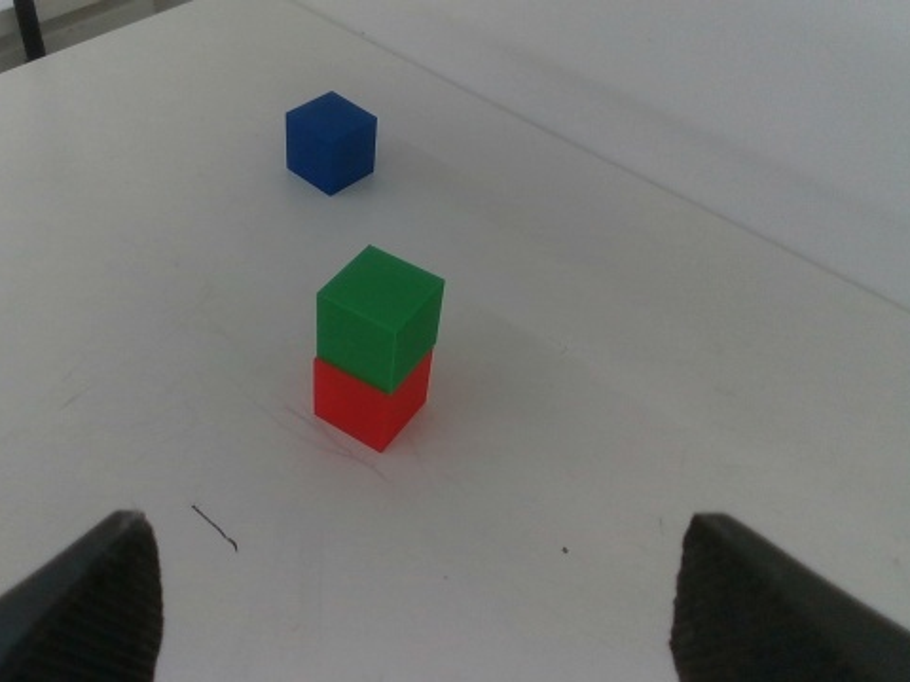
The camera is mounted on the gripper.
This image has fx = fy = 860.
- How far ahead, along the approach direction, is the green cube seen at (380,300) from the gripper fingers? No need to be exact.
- approximately 33 centimeters
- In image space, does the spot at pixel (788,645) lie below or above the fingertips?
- below
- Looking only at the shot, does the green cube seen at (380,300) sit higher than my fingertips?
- yes
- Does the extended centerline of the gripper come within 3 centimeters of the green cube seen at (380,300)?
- no
